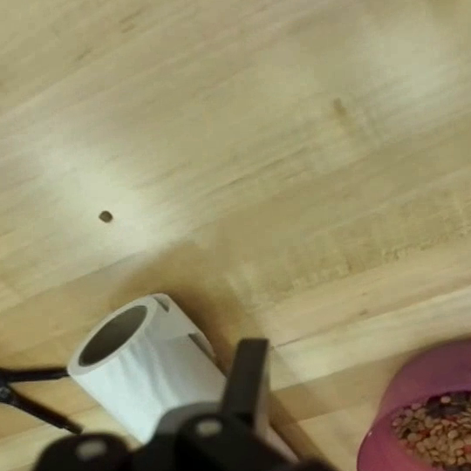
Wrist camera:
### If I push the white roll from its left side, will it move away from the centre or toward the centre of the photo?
Toward the centre

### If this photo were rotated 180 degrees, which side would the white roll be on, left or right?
Right

